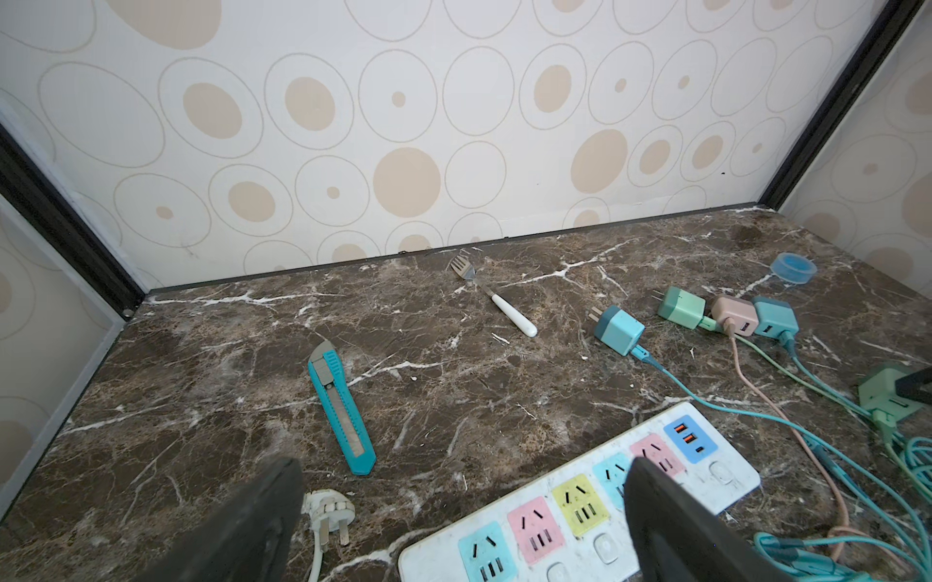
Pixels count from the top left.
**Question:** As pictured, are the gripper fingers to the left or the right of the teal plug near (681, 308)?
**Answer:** left

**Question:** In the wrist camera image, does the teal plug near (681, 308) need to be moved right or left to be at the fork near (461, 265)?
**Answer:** left

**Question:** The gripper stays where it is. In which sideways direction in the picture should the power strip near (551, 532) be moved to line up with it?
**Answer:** left

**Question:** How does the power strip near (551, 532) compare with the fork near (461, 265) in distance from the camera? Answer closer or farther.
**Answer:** closer

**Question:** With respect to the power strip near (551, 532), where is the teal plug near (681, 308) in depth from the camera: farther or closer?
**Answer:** farther

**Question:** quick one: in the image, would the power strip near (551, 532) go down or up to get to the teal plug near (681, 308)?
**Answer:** up

